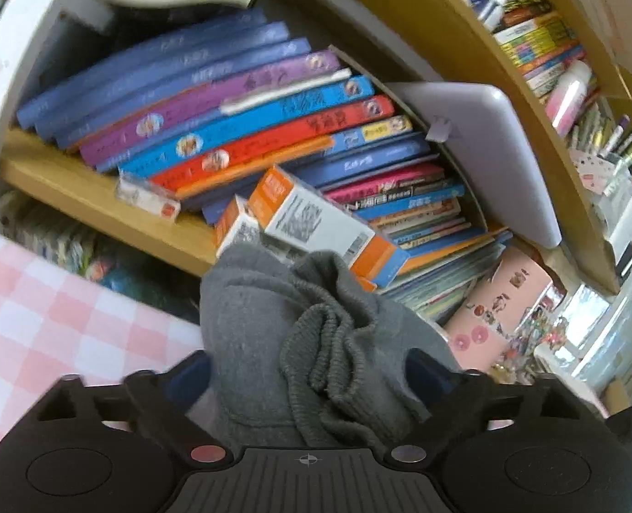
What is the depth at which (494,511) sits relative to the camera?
0.130ft

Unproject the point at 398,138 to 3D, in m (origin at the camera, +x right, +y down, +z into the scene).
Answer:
(0.082, -0.118, 0.320)

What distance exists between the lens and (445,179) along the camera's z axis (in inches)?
13.61

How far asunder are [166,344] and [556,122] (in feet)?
1.546

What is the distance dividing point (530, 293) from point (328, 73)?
33.3cm

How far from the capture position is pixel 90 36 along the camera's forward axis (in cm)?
20.1

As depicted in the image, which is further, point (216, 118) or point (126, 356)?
point (216, 118)

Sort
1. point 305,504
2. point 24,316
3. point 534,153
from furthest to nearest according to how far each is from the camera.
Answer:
point 534,153
point 24,316
point 305,504

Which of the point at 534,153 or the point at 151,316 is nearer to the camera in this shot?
the point at 151,316

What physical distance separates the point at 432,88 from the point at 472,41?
6.1cm

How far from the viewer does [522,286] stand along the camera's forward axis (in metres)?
0.355

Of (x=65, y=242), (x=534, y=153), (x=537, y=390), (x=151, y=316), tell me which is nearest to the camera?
(x=537, y=390)

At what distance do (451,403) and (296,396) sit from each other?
2.29 inches

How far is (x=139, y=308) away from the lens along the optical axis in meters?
0.206

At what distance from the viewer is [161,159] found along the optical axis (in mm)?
259

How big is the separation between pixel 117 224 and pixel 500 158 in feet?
1.043

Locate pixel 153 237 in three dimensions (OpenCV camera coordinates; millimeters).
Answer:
(-116, -14, 225)

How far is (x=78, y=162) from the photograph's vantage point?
234 mm

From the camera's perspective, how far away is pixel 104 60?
8.38 inches

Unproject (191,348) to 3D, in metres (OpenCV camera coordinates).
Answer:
(-0.082, 0.060, 0.209)

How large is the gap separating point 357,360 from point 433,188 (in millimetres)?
274

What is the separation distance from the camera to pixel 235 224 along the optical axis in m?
0.249

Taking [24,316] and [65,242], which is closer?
[24,316]
